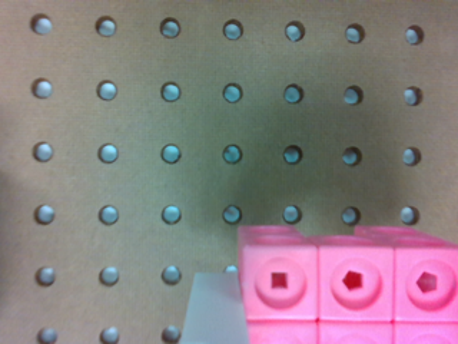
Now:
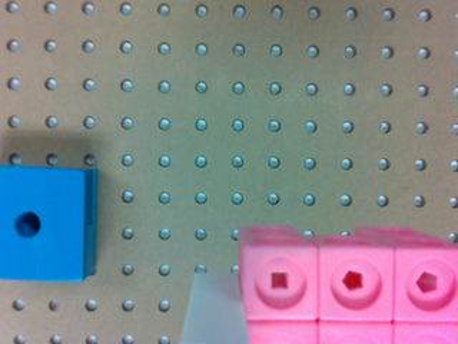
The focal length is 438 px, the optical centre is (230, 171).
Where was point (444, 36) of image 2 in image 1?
out of view
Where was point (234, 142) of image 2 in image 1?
[226, 121]
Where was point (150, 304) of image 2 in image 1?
out of view
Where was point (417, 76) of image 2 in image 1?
out of view
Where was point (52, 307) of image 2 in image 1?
out of view
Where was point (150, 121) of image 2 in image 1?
[84, 84]
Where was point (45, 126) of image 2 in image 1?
out of view
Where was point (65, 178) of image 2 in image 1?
out of view
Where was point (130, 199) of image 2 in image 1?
[50, 219]
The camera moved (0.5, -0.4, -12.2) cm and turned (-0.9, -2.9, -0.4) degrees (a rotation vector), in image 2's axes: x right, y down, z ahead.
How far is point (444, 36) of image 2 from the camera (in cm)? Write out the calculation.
In image 1: out of view, so can't triangulate
Depth by eye ≈ 30.2 cm
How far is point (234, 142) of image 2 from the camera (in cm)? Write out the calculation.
In image 1: (226, 121)
Lens distortion: small
Corrected for the turn = (226, 121) rotated by (0.9, 2.9, 0.4) degrees = (249, 114)
Parallax in y = 114 - 142 = -28 px
Pixels from centre = 114 - 171 = -57 px
Depth = (focal length · move down - pixels from centre · move ahead) / parallax = (438 · (-0.4) - (-57) · (-12.2)) / (-28) = (-175.2 - 695.4) / (-28) = -870.6 / (-28) = 31.1 cm
